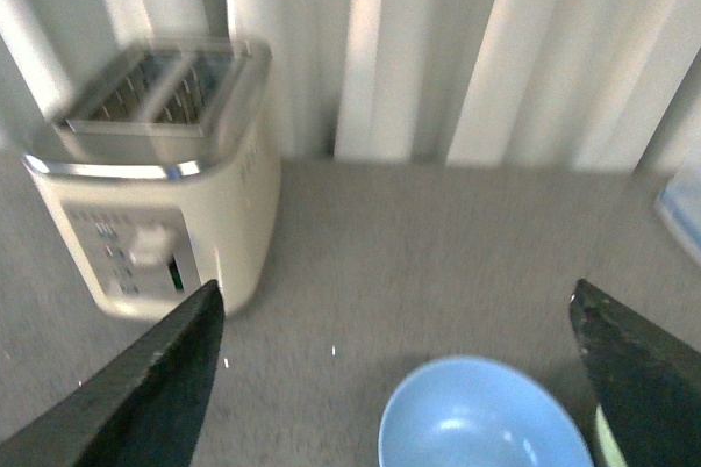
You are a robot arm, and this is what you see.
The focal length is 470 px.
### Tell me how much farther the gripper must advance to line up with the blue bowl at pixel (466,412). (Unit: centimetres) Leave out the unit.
14.1

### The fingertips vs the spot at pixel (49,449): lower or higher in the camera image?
higher

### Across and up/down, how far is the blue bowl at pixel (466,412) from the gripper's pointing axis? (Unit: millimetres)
right 80 and down 242

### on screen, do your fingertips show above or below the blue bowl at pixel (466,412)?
above

